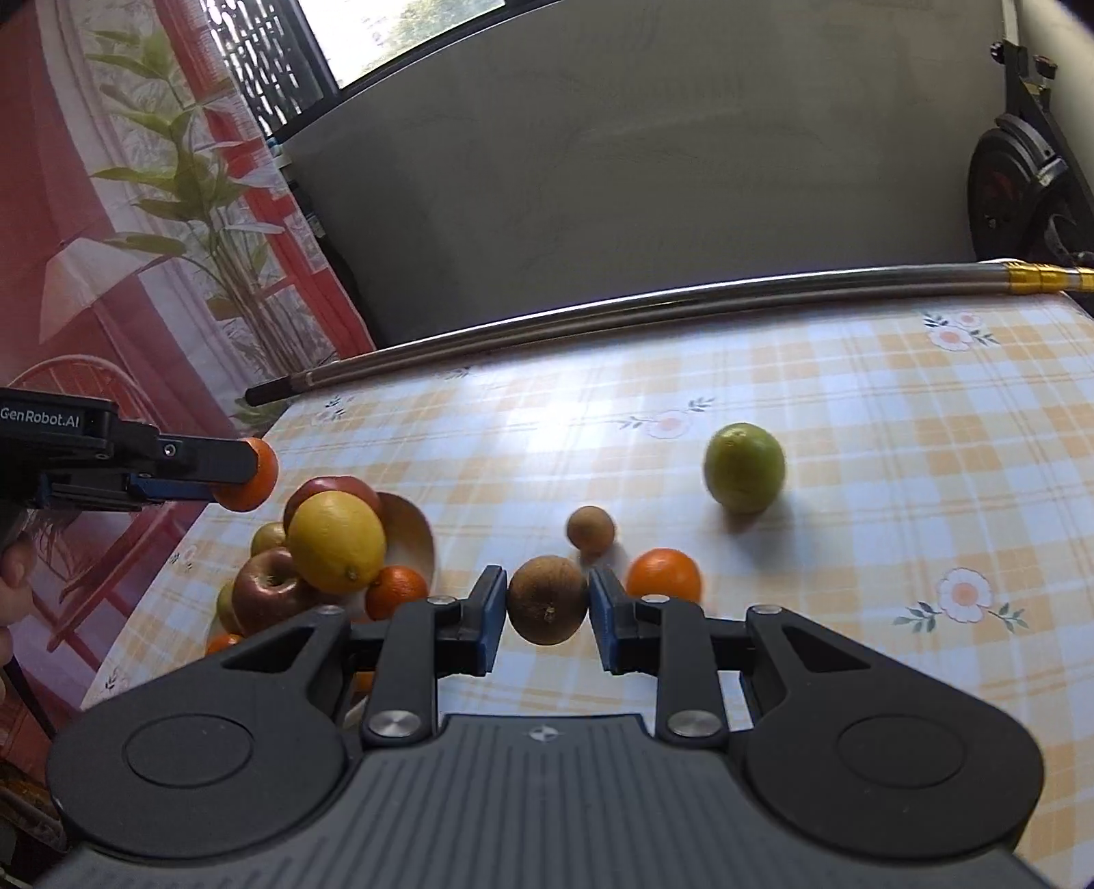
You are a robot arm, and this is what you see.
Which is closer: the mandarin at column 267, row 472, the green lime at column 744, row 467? the mandarin
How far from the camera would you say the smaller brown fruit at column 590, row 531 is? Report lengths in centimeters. 26.7 cm
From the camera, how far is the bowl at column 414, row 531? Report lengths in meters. 0.317 m
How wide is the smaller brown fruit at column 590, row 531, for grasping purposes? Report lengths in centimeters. 2.6 cm
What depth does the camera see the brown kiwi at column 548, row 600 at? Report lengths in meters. 0.123 m
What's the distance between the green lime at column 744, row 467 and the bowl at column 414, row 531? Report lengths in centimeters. 20.2 cm
